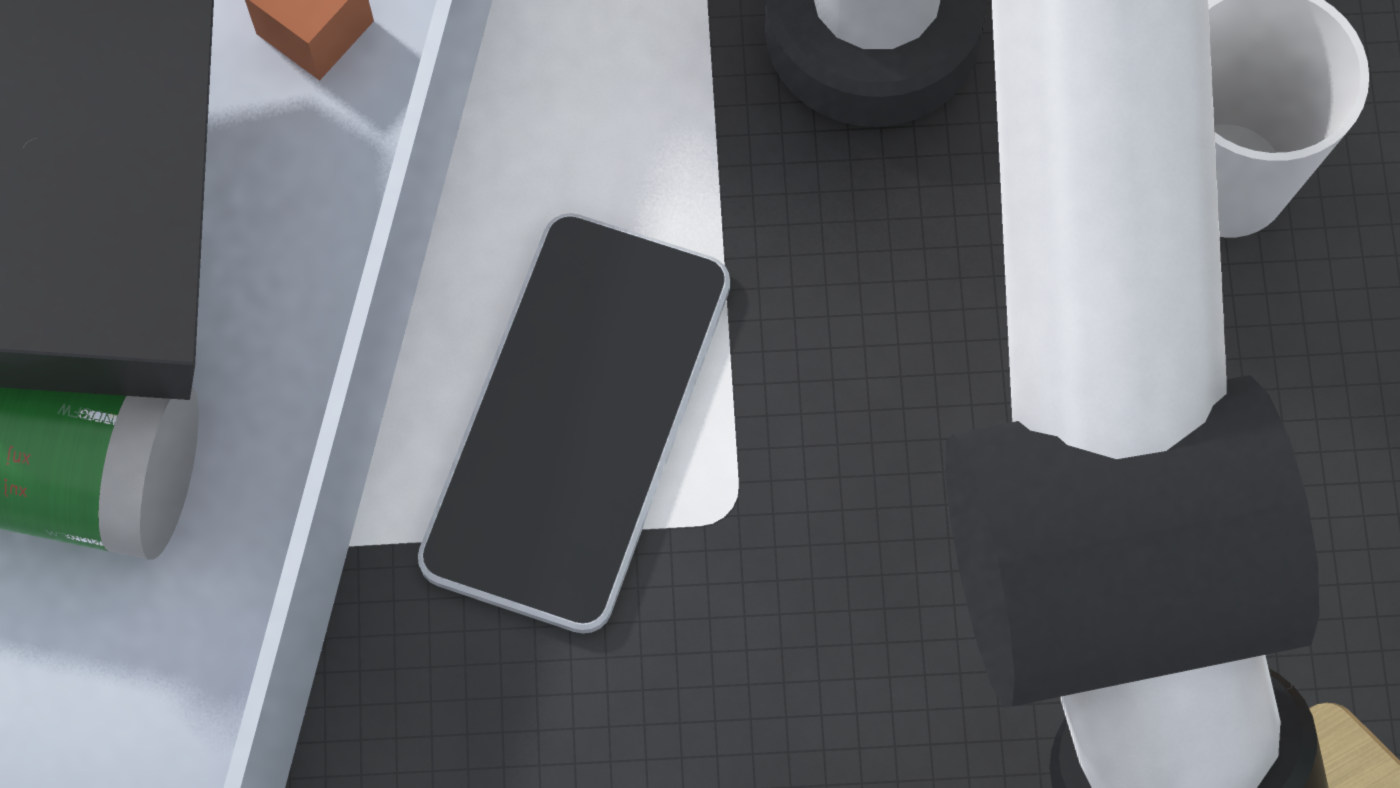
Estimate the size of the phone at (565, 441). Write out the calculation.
True span ≈ 15.2 cm
Edge pixels: (505, 608), (641, 235)
Span in pixels = sqrt((641 - 505)^2 + (608 - 235)^2) = 397 px
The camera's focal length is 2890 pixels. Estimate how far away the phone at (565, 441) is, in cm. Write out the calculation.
Distance from the camera = focal length * true span / span in pixels = 2890 * 15.2 / 397 = 110.6 cm
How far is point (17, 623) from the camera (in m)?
1.05
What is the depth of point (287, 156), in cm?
110.7
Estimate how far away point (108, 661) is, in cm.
104.2
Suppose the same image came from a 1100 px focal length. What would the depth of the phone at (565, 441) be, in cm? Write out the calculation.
Distance from the camera = focal length * true span / span in pixels = 1100 * 15.2 / 397 = 42.1 cm
